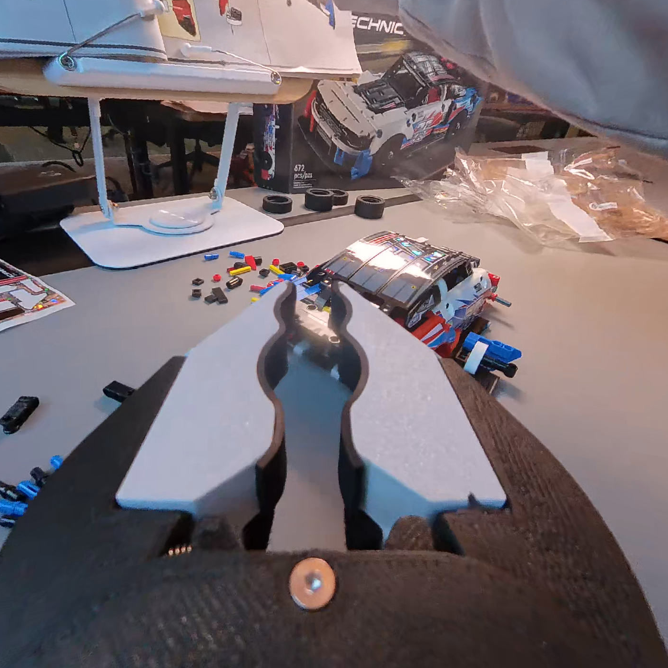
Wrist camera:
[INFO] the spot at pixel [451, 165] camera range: 74.7 cm.
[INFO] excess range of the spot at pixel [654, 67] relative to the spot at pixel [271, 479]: 14.3 cm.
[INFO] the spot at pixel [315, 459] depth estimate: 21.4 cm.
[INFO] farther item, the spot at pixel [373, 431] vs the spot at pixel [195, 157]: The spot at pixel [195, 157].
